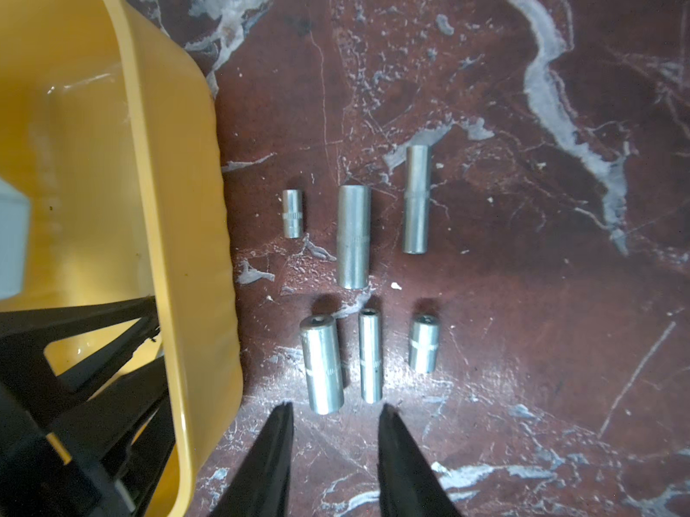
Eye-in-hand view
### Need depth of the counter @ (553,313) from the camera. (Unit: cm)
Depth: 14.5 cm.

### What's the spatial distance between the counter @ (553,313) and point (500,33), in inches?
Somewhere around 4.8 in.

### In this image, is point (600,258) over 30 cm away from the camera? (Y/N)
N

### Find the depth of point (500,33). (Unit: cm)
Estimated at 13.0 cm.

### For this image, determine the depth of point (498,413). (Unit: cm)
I'd estimate 15.8 cm.

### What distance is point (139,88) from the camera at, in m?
The depth is 0.099 m.

